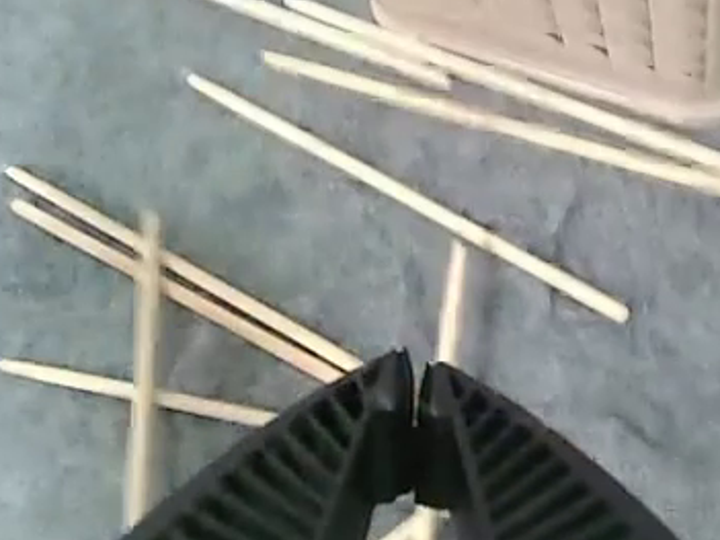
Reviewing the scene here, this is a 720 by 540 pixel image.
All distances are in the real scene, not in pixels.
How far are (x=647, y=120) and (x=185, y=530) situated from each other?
243 mm

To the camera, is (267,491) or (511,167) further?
(511,167)

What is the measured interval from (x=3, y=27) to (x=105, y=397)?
17.2cm

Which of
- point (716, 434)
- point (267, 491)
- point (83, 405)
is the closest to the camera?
point (267, 491)

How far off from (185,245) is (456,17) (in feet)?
0.443

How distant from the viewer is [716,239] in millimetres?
287

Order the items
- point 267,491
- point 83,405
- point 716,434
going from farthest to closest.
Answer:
point 83,405 > point 716,434 > point 267,491

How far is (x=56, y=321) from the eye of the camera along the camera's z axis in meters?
0.377

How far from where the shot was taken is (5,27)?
1.363ft

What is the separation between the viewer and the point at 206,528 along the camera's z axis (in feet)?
0.322

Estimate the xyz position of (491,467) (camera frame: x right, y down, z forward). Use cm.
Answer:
(1.6, 2.3, 11.0)

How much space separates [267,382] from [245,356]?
0.044 ft

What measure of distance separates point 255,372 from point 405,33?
13.4 centimetres

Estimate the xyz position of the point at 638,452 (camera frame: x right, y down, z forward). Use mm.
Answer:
(86, 57, 285)

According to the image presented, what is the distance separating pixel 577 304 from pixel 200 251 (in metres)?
0.144

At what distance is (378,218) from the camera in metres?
0.331

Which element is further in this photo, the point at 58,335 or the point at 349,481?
the point at 58,335

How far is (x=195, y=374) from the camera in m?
0.348

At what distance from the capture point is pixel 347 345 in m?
0.328

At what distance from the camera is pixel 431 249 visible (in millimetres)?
322

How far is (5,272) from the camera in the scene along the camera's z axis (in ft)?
1.283

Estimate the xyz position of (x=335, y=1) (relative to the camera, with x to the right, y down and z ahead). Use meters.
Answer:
(-0.010, -0.103, 0.355)

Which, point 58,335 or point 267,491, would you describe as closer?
point 267,491
